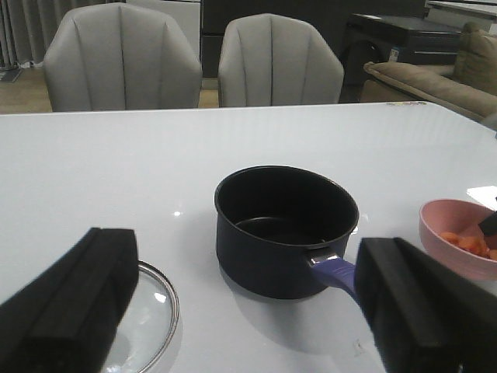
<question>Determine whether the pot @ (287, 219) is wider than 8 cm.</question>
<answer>yep</answer>
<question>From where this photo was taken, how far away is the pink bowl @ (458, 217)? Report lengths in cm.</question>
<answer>54.1</answer>
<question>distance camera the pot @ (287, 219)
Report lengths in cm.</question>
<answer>54.5</answer>
